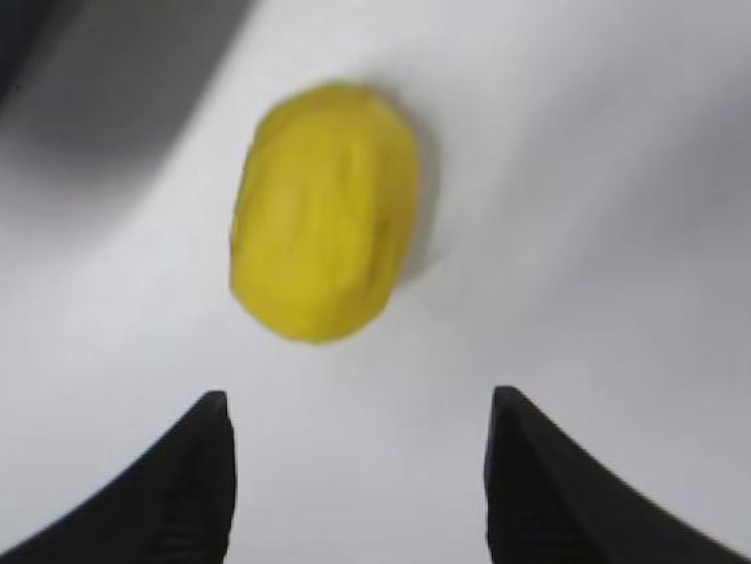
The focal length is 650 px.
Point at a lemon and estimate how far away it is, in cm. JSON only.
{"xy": [325, 211], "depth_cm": 16.5}
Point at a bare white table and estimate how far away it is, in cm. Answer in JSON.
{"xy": [624, 241], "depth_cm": 19.1}
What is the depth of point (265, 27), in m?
0.196
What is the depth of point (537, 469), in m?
0.089
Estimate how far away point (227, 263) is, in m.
0.221
